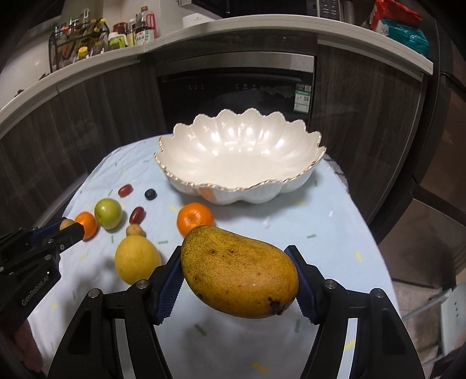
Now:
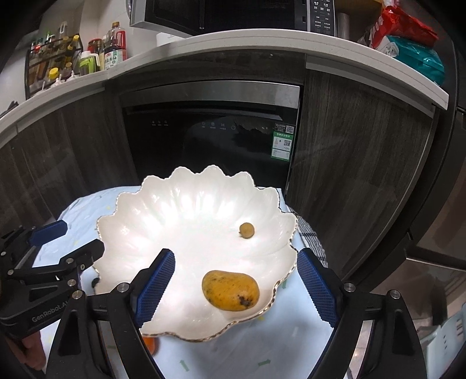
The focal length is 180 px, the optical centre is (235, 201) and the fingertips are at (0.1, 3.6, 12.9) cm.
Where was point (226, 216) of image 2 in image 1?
[263, 143]
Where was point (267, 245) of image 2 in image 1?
[299, 157]
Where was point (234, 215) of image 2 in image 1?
[271, 142]
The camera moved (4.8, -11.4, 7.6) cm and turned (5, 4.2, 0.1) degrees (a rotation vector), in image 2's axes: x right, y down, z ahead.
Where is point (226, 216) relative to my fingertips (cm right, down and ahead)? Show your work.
In image 1: (263, 143)
Lens distortion: small
With the camera's turn undone = (263, 143) rotated by (-5, -4.2, -0.1) degrees = (249, 160)
Disparity in y = 160 − 216 = -56 px
Pixels from centre = 160 − 201 = -41 px
Depth = (focal length × move down − pixels from centre × move ahead) ÷ disparity = (180 × (-11.4) − (-41) × 7.6) ÷ (-56) = (-2052 − (-311.6)) ÷ (-56) = -1740.4 ÷ (-56) = 31.1 cm
Right of the camera = (x − centre x) × depth ÷ focal length = (226 − 235) × 31.1 ÷ 180 = -1.6 cm
Down from the camera = (y − centre y) × depth ÷ focal length = (216 − 201) × 31.1 ÷ 180 = 2.6 cm
Offset = (right, down, depth) − fingertips = (-1.6, 2.6, 31.1) − (0.1, 3.6, 12.9) = (-1.7, -1.0, 18.2) cm
Would closing now pinch that exact spot? no
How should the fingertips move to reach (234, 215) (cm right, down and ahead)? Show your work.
In image 1: (271, 142)
Lens distortion: small
With the camera's turn undone = (271, 142) rotated by (-5, -4.2, -0.1) degrees = (257, 159)
Disparity in y = 159 − 215 = -56 px
Pixels from centre = 159 − 201 = -42 px
Depth = (focal length × move down − pixels from centre × move ahead) ÷ disparity = (180 × (-11.4) − (-42) × 7.6) ÷ (-56) = (-2052 − (-319.2)) ÷ (-56) = -1732.8 ÷ (-56) = 30.9 cm
Right of the camera = (x − centre x) × depth ÷ focal length = (234 − 235) × 30.9 ÷ 180 = -0.2 cm
Down from the camera = (y − centre y) × depth ÷ focal length = (215 − 201) × 30.9 ÷ 180 = 2.4 cm
Offset = (right, down, depth) − fingertips = (-0.2, 2.4, 30.9) − (0.1, 3.6, 12.9) = (-0.3, -1.2, 18.0) cm
Would closing now pinch that exact spot? no
